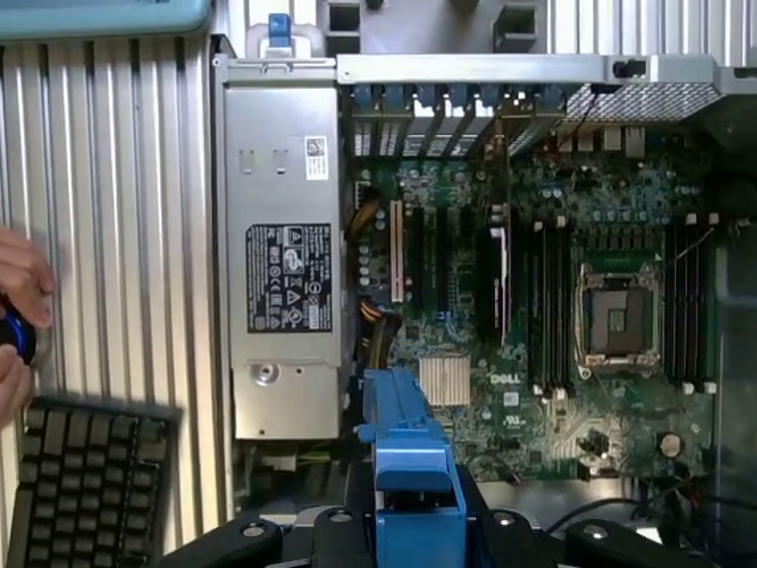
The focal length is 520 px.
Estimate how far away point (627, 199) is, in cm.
45.9
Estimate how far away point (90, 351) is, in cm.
47.9
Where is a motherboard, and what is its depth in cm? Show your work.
Pixel: (545, 276)
Edge pixels: (535, 152), (545, 479)
Size in the image = sqrt((545 - 535)^2 + (479 - 152)^2) = 327 px
Actual size: about 29.2 cm
Distance from the camera = focal length * actual size / size in the image = 520 * 29.2 / 327 = 46.4 cm
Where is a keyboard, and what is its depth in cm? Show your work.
Pixel: (93, 473)
Edge pixels: (13, 514), (159, 531)
Size in the image = sqrt((159 - 13)^2 + (531 - 514)^2) = 147 px
Actual size: about 12.4 cm
Distance from the camera = focal length * actual size / size in the image = 520 * 12.4 / 147 = 43.9 cm
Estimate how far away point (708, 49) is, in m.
0.472
